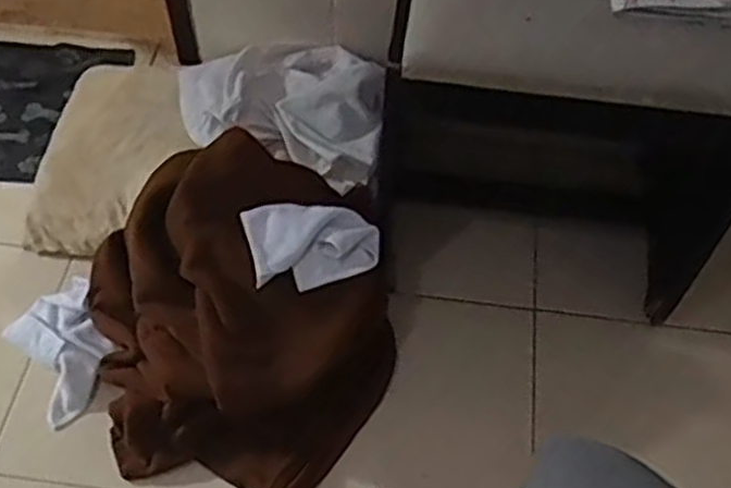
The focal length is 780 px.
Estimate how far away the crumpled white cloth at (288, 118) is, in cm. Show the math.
Edge pixels: (179, 71), (380, 139)
Physical span ≈ 34.7 cm
Span in pixels = √((380 − 179)² + (139 − 71)²) = 212 px
Depth = focal length × physical span ÷ span in pixels = 780 × 34.7 ÷ 212 = 127.7 cm
